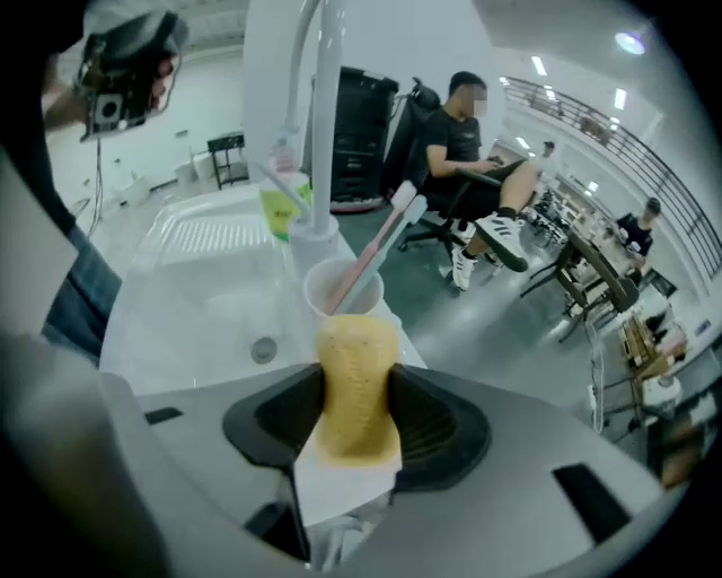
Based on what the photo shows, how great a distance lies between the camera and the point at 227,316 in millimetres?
351

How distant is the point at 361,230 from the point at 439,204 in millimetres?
587

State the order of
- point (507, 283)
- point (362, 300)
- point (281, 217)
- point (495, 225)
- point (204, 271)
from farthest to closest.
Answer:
1. point (507, 283)
2. point (495, 225)
3. point (204, 271)
4. point (281, 217)
5. point (362, 300)

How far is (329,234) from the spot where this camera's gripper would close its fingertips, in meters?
0.122

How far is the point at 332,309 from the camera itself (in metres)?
0.197

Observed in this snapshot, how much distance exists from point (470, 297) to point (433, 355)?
52.1 centimetres

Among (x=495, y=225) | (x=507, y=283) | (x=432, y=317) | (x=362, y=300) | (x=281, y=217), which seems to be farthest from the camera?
(x=507, y=283)

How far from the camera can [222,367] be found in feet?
0.947

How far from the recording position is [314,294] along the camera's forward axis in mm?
181

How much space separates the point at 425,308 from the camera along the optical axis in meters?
0.912

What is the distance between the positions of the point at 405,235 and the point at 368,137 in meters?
0.787

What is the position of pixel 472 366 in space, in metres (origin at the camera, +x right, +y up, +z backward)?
(0.572, -0.416, -0.730)

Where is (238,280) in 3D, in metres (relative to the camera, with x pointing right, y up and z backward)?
(-0.306, 0.011, -0.376)

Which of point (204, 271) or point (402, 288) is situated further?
point (402, 288)

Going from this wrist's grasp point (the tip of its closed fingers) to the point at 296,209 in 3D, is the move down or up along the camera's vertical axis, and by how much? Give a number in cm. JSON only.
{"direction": "up", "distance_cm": 18.7}

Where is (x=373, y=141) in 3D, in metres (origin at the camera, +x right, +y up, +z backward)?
(0.099, 1.030, -1.008)

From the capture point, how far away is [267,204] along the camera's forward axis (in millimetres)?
265

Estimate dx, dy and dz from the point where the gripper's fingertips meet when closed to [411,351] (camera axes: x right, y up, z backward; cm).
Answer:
(7.0, -2.9, -9.0)

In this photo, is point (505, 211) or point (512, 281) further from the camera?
point (512, 281)

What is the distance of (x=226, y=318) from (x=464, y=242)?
4.746 ft

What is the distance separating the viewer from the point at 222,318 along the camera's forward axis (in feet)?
1.132

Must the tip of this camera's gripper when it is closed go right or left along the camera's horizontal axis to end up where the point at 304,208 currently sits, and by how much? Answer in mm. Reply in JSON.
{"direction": "left", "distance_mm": 51}

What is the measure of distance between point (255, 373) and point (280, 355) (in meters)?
0.066

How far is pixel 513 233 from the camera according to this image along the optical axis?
44.7 centimetres

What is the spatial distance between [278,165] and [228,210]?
191mm

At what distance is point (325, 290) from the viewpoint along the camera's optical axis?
0.634 feet

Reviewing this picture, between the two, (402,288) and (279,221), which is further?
(402,288)
